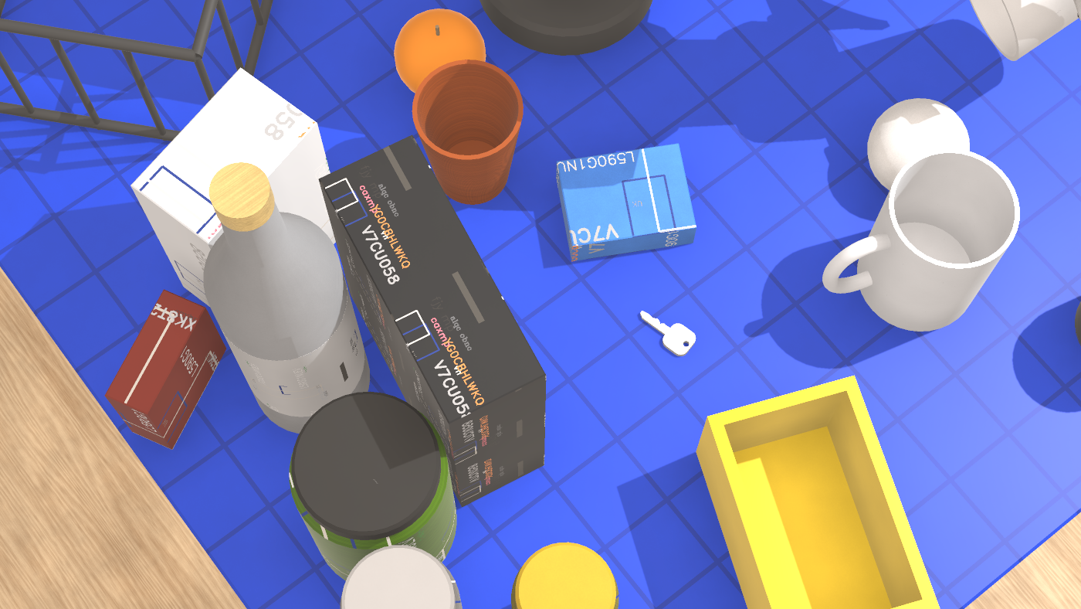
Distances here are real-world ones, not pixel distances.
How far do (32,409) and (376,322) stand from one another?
3.731ft

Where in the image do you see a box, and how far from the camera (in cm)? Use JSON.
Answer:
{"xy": [438, 317], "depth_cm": 96.6}

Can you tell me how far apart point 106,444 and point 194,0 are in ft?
3.123

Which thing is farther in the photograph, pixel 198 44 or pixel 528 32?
pixel 528 32

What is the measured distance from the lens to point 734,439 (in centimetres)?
110.0

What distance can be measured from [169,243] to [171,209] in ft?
0.237

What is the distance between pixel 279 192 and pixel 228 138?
4.6cm

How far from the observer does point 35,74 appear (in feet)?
4.026

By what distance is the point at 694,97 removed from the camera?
4.011 feet

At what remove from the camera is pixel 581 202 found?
1.164m

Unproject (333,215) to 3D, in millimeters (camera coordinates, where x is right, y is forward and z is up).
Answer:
(-119, 1014, 51)

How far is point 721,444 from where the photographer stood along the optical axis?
3.459 feet

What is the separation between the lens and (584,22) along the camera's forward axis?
3.947 ft

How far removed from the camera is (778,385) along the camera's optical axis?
1.150 meters

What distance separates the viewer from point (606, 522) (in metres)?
1.119

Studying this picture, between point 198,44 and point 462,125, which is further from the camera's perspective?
point 462,125

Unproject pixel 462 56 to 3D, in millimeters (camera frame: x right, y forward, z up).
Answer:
(-52, 1176, 165)

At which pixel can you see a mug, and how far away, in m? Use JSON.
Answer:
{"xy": [942, 225], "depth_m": 1.179}

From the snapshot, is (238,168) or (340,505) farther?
(340,505)
